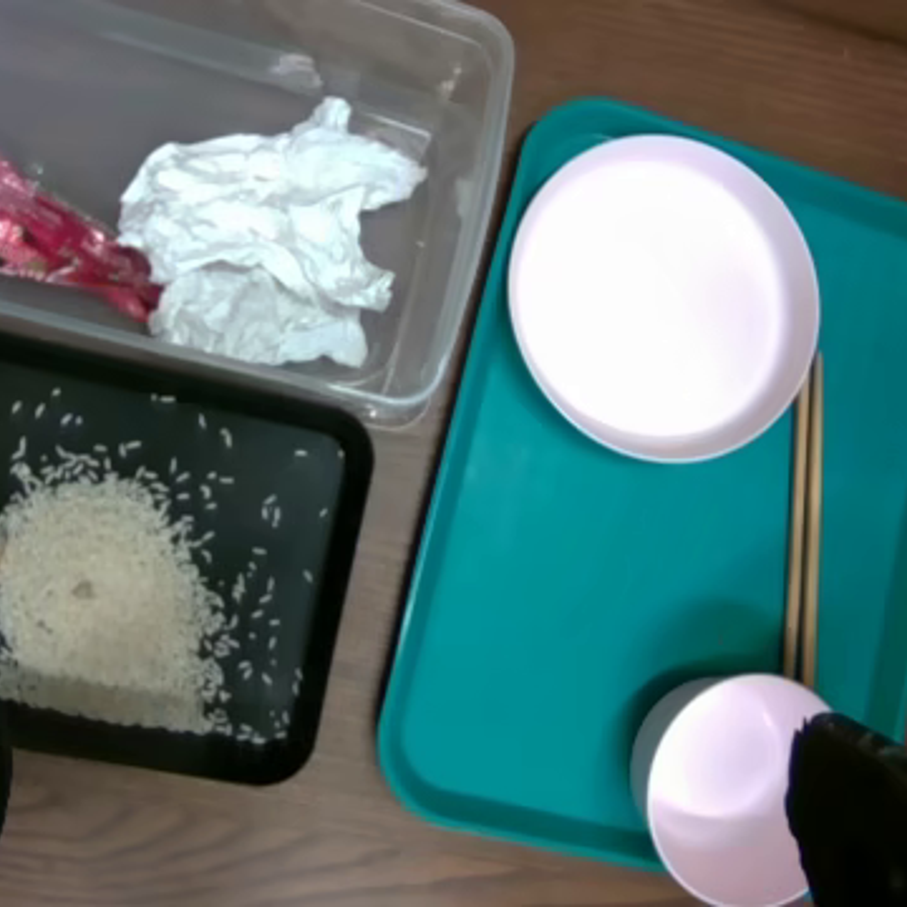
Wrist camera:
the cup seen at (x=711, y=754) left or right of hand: right
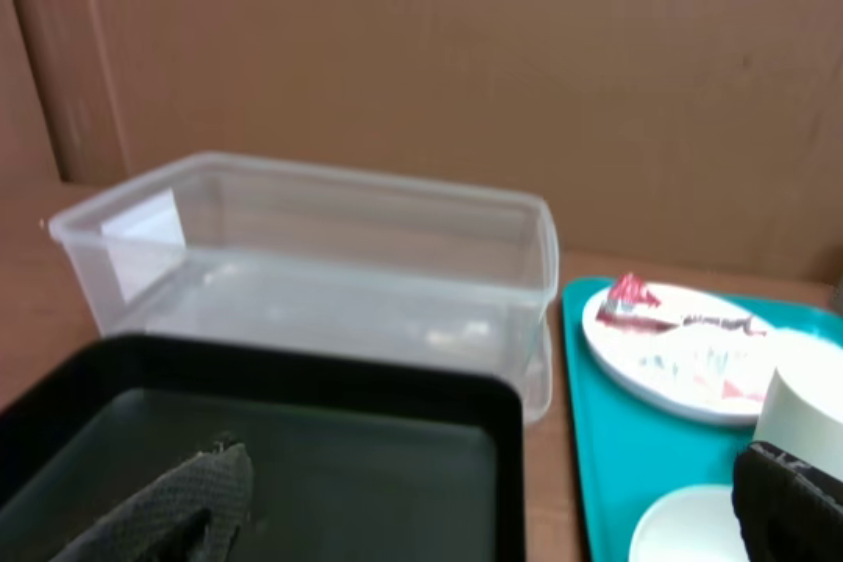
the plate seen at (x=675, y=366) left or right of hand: right
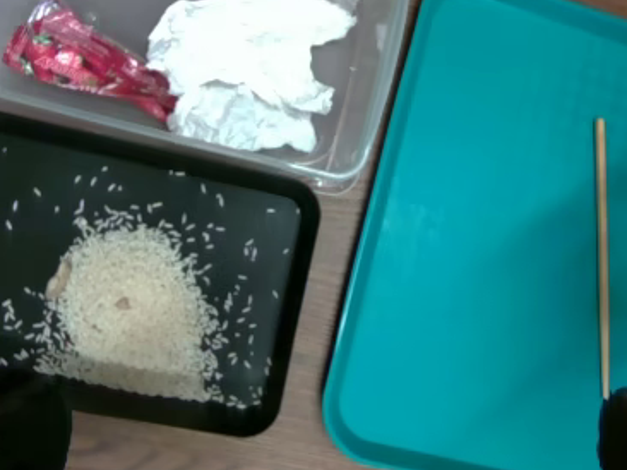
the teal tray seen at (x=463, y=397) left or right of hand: right
